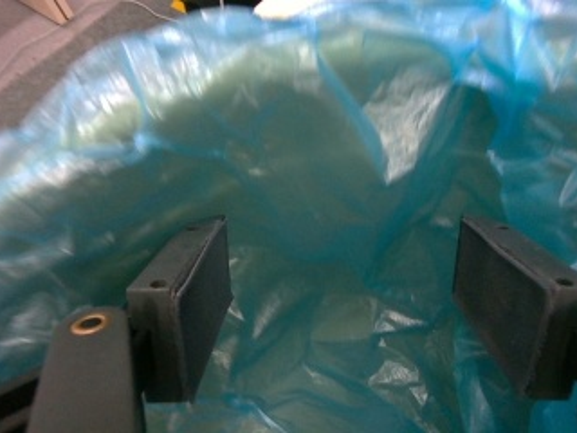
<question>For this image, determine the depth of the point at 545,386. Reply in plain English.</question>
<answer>From the lens, the point at 545,386 is about 2.8in away.</answer>
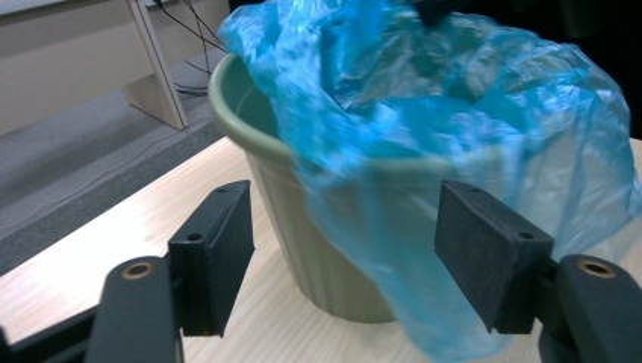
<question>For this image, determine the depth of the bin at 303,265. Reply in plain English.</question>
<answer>From the lens, the bin at 303,265 is about 10.2in away.</answer>
